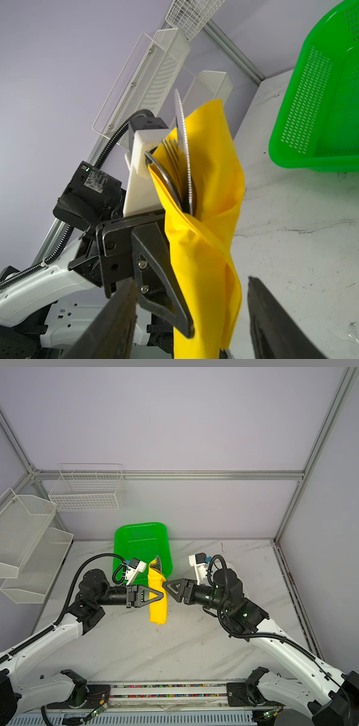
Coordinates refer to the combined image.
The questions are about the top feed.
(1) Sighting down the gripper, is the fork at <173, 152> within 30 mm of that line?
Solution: no
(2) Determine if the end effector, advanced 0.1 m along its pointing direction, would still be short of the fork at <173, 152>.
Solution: no
